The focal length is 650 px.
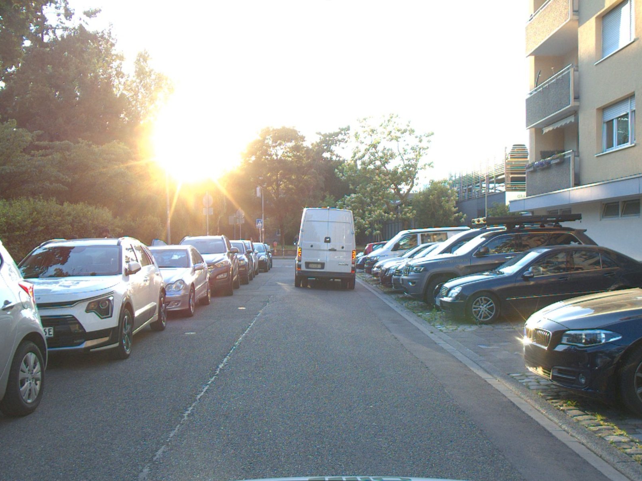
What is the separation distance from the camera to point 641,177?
16.4 m

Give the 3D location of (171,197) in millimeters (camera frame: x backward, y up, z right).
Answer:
(-39310, 2527, -9033)

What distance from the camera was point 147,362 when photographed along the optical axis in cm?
812

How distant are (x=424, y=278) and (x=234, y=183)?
6506cm

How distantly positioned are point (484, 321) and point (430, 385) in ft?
18.5

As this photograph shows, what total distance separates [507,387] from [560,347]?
132cm

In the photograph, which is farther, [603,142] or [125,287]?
[603,142]

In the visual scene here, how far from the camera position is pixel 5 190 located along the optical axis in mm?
24598

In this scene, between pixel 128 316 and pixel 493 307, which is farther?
pixel 493 307

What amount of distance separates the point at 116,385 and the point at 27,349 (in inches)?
57.3

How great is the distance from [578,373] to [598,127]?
54.0 feet

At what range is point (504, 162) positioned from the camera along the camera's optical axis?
60579 millimetres

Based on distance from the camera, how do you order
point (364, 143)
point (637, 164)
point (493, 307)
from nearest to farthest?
1. point (493, 307)
2. point (637, 164)
3. point (364, 143)

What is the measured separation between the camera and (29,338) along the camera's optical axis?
5.68 metres

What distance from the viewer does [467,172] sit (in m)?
74.0

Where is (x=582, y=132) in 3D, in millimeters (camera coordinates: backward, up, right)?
(-21394, 3399, 8673)

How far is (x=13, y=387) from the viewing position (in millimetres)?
5454

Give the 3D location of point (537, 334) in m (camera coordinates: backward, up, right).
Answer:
(-6.63, -0.92, 2.22)

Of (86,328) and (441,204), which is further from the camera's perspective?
(441,204)

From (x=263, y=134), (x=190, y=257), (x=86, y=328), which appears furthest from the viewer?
(x=263, y=134)

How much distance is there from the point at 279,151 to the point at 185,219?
40.5 meters

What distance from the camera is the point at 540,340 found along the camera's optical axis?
6339mm

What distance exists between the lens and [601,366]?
18.7 feet
